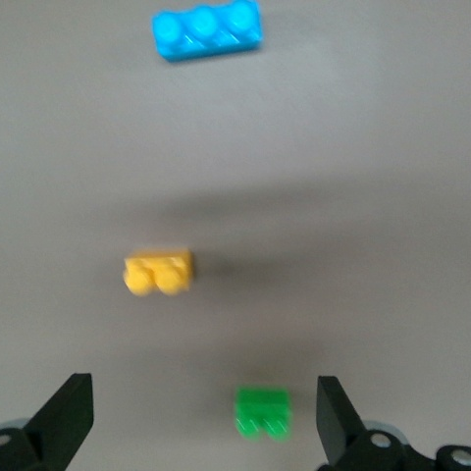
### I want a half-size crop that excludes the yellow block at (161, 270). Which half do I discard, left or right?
left

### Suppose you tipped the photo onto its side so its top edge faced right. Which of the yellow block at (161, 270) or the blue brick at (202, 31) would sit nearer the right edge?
the blue brick

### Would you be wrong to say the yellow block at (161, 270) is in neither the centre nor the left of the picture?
yes

